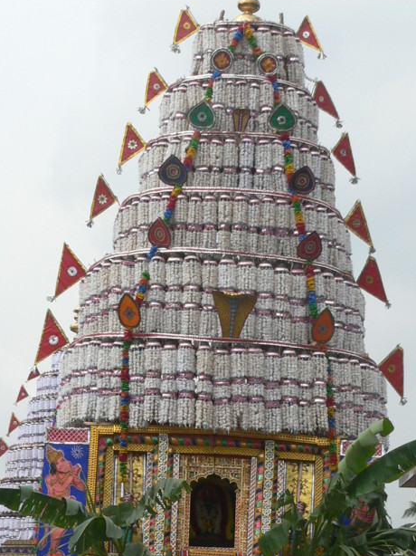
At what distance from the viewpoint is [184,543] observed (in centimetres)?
2863

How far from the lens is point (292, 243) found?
103 ft

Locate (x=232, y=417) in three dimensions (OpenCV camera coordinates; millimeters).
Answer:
(488, 2725, 28874)

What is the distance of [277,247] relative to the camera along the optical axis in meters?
31.3

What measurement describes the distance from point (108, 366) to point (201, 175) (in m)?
4.79

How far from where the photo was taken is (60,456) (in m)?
28.5

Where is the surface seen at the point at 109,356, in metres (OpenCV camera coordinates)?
(-2.00, 1.59, 29.98)

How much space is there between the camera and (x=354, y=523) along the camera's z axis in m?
27.8

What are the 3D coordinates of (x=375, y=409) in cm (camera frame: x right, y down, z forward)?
(357, 280, 3126)

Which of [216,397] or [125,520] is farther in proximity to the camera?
[216,397]

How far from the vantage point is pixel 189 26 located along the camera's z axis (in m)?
34.4

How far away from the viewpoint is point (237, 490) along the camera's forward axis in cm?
2908

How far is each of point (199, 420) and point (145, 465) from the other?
54.2 inches

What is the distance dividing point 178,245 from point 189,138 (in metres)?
3.15

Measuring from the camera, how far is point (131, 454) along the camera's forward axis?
28.7 metres

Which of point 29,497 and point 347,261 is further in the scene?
point 347,261

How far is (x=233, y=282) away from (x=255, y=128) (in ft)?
14.4

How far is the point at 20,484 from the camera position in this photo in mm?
51412

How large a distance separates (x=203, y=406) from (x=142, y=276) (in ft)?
10.3

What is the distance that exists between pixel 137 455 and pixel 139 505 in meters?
4.41

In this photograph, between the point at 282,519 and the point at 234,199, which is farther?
the point at 234,199
